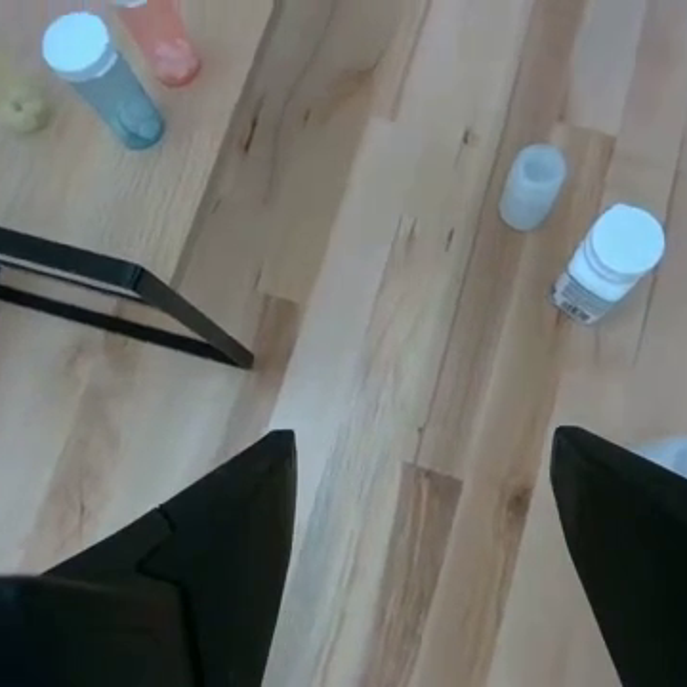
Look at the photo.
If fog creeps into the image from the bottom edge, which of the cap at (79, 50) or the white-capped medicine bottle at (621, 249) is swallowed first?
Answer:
The white-capped medicine bottle.
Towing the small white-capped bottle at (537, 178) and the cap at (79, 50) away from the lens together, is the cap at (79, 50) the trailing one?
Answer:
Yes.
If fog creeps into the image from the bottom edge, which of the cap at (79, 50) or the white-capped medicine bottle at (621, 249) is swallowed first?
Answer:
The white-capped medicine bottle.
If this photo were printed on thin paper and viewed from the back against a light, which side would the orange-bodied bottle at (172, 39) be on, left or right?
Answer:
Right.
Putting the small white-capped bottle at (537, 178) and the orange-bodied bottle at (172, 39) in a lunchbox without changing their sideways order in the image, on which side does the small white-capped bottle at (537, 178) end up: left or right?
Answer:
Right.
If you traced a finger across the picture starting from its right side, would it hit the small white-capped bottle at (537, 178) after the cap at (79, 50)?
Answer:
No.
